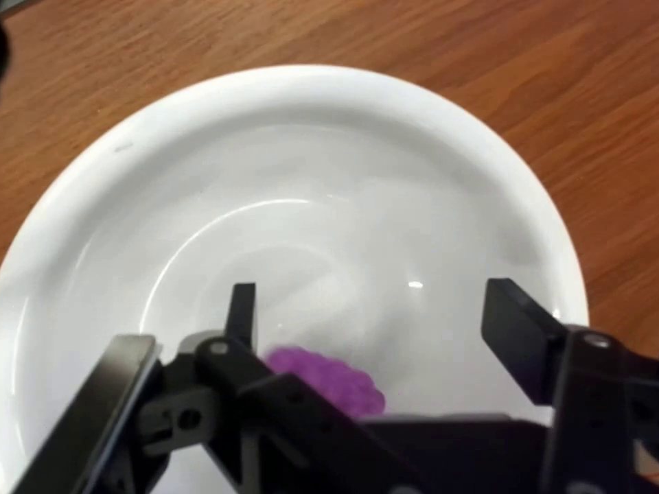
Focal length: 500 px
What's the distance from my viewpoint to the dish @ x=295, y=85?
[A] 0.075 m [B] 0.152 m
B
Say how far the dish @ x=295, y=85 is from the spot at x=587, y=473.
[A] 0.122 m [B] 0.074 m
A
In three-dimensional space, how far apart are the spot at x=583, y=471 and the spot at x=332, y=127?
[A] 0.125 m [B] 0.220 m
A
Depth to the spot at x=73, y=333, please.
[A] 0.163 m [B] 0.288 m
A
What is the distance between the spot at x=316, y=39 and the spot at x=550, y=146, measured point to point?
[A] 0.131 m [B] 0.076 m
A
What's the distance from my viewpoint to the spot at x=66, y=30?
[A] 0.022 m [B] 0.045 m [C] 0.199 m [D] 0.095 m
C
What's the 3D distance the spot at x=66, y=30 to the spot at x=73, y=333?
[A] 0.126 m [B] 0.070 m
A
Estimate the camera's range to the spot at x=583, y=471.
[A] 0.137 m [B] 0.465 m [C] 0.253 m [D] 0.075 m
D
